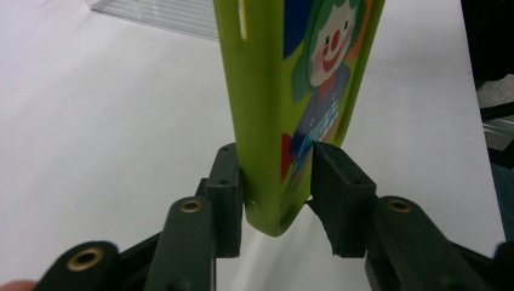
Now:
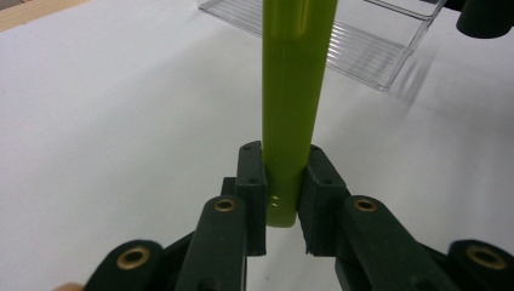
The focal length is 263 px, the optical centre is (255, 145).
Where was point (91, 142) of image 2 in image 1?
out of view
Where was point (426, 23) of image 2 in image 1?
out of view
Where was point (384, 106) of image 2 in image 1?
hidden
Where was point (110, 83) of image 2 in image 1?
out of view
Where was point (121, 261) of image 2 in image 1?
on the gripper
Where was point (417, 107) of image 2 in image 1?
hidden
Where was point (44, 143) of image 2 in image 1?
out of view
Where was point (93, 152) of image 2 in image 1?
out of view
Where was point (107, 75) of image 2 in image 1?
out of view
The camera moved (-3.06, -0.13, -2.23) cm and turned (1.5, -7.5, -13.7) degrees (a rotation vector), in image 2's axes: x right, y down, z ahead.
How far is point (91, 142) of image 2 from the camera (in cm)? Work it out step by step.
In image 1: out of view, so can't triangulate
Estimated depth ~ 19.8 cm
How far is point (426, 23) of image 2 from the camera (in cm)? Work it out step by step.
In image 1: out of view, so can't triangulate
Estimated depth ~ 22.5 cm
